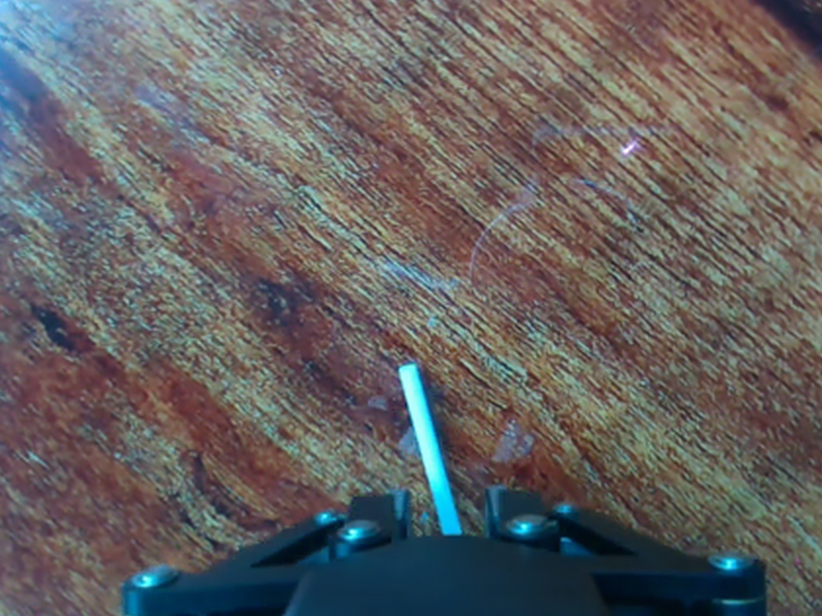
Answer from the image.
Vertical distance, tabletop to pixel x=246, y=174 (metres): 0.000
